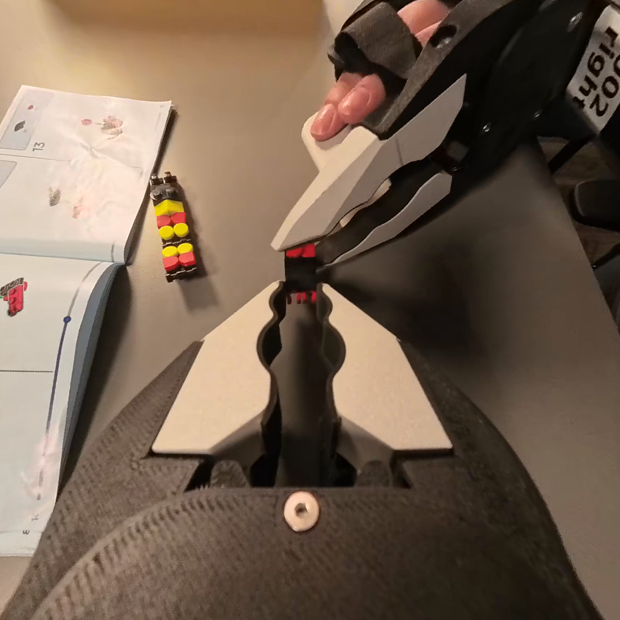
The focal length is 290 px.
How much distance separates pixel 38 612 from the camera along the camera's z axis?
3.9 cm

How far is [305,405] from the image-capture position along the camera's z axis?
0.144 meters

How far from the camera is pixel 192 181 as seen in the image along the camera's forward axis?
190 millimetres

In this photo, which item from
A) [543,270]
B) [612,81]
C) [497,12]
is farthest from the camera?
[543,270]

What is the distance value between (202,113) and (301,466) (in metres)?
0.246

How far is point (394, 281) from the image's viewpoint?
178 mm

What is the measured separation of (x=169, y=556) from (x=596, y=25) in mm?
225

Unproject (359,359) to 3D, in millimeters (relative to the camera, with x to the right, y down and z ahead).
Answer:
(15, 15, 88)

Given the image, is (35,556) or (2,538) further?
(2,538)

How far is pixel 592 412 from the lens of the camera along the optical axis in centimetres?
16.0

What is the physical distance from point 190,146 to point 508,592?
0.819 ft

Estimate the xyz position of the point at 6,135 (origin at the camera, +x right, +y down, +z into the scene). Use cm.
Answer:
(-19.7, -11.2, 18.5)

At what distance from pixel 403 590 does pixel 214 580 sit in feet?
0.091

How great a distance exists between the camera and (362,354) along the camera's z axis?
0.297ft

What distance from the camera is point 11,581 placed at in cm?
10.6

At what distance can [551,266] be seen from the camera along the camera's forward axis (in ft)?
0.646

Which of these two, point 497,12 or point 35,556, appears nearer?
point 35,556

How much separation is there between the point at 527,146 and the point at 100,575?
33.8 cm

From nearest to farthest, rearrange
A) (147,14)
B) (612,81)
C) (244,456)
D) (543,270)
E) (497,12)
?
(244,456), (497,12), (612,81), (543,270), (147,14)

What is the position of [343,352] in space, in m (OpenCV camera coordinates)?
(0.011, 0.014, 0.093)

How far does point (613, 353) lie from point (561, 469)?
0.083m

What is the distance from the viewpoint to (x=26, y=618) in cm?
4.0

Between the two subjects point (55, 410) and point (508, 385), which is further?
point (508, 385)
